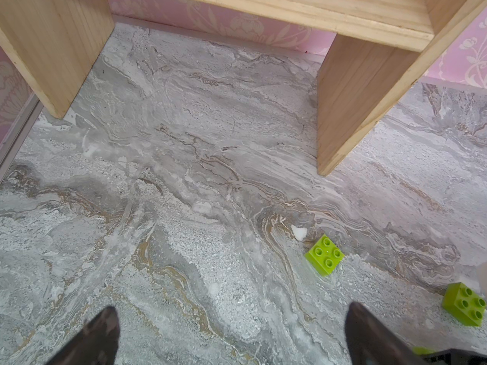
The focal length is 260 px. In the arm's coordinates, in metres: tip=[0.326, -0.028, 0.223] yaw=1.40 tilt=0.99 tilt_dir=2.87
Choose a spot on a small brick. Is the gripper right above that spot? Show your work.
Small brick: pixel (324, 256)
Going straight down, the gripper lands at: (204, 321)
Gap right in the picture ≈ 0.138 m
Gap up in the picture ≈ 0.063 m
Picture right, in the arm's axes = (cos(yaw), sin(yaw)) = (cos(1.40), sin(1.40)) = (0.170, 0.985)
Picture up, in the arm's axes = (-sin(yaw), cos(yaw)) = (-0.985, 0.170)
Move = gap right · picture right + gap up · picture up = 0.138 · (0.170, 0.985) + 0.063 · (-0.985, 0.170) = (-0.039, 0.147) m
Goal = tip + move = (0.326, -0.028) + (-0.039, 0.147) = (0.287, 0.119) m
Distance to move = √((-0.039)² + 0.147²) = 0.152 m
Lined up (within 0.02 m)? 0.152 ≥ 0.02, so no
